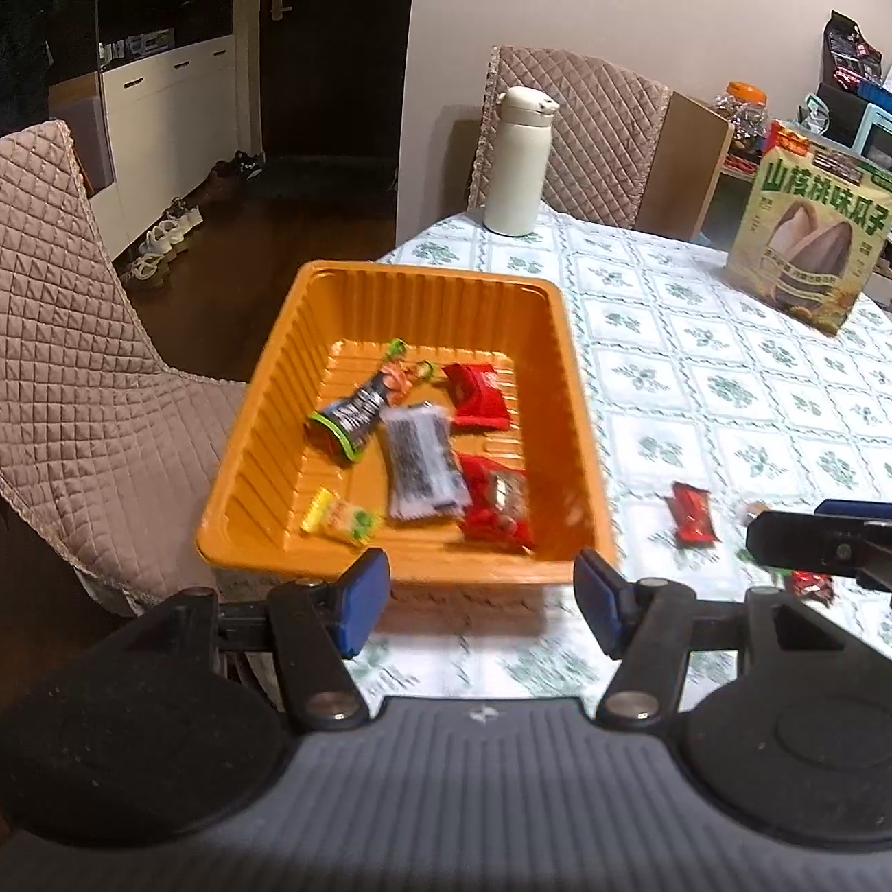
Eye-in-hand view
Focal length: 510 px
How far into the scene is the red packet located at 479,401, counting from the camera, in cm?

37.1cm or so.

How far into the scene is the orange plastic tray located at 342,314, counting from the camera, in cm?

41.2cm or so.

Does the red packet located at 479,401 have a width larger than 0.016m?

Yes.

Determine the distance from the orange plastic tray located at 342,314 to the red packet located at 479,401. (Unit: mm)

Around 145mm, point to point.

